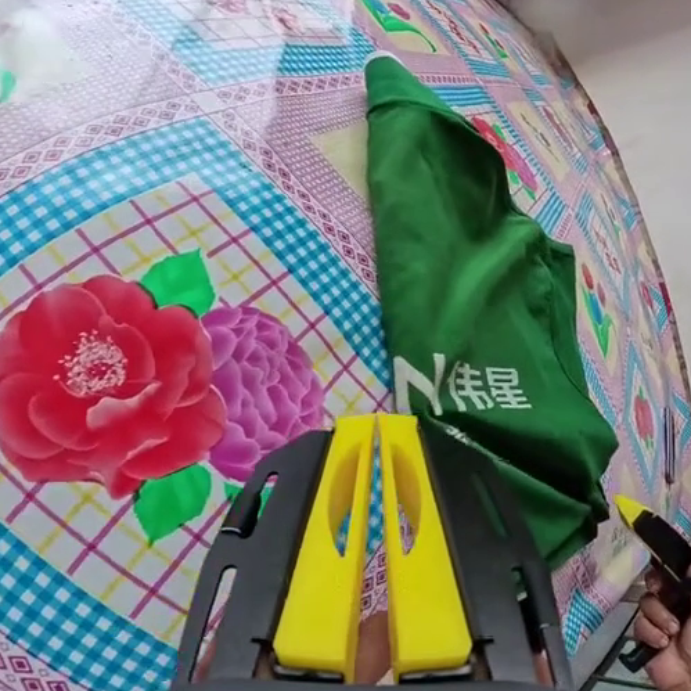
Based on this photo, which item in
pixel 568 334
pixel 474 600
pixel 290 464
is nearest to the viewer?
pixel 474 600

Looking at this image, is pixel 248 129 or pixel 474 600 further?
pixel 248 129

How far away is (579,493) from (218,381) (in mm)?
352

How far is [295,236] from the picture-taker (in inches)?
9.47

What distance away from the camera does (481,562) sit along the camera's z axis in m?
0.068

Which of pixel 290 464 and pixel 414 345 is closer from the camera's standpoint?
pixel 290 464

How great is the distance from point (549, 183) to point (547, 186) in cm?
1.7

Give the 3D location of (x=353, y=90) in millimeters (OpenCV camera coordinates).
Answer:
(3, -250, 345)

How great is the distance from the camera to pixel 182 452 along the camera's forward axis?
164 mm

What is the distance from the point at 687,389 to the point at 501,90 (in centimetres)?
109.6

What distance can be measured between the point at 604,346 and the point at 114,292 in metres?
0.669

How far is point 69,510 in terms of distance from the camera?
0.129 meters

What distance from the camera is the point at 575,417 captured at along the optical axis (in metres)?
0.332

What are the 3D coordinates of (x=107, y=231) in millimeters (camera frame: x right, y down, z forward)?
(-116, -60, 173)

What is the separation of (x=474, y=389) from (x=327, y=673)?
24.8 centimetres

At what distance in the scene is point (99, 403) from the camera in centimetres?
14.9

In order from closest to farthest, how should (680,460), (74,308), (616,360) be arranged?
(74,308)
(616,360)
(680,460)

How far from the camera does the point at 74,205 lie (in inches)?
6.53

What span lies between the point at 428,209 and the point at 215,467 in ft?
0.759

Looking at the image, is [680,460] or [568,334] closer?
[568,334]

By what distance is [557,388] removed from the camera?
338 mm

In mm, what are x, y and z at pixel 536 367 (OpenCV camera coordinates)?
(176, 15, 333)

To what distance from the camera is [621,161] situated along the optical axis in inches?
49.27
